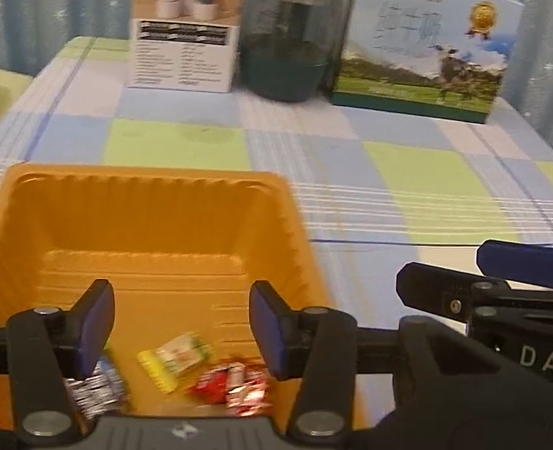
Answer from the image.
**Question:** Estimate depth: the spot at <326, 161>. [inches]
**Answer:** Roughly 20.2 in

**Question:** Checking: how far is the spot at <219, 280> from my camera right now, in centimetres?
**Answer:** Roughly 35.9 cm

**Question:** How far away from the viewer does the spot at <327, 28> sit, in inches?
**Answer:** Roughly 22.1 in

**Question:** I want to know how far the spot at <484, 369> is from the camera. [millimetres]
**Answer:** Roughly 82 mm

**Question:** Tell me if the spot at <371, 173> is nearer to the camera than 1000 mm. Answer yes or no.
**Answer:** Yes

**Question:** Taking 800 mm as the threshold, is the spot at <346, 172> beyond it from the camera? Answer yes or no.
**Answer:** No

